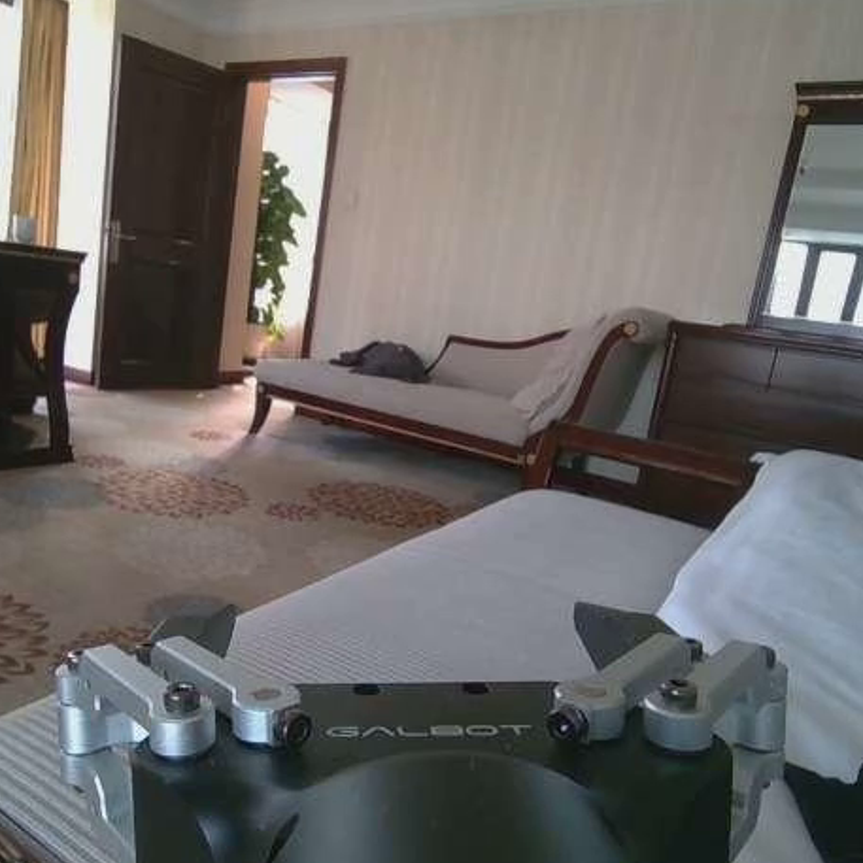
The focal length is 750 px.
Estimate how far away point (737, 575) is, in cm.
73.3
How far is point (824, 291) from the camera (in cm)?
309.2
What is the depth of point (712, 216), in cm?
331.9
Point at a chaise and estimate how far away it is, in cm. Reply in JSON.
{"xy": [490, 399], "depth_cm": 340.8}
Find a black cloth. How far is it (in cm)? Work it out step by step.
Pixel: (386, 361)
Edges: (344, 353), (424, 366)
Span in the image = √((424 − 344)² + (366 − 353)²) = 81 px
Actual span ≈ 45.9 cm
Depth = focal length × actual span ÷ span in the image = 750 × 45.9 ÷ 81 = 425.0 cm
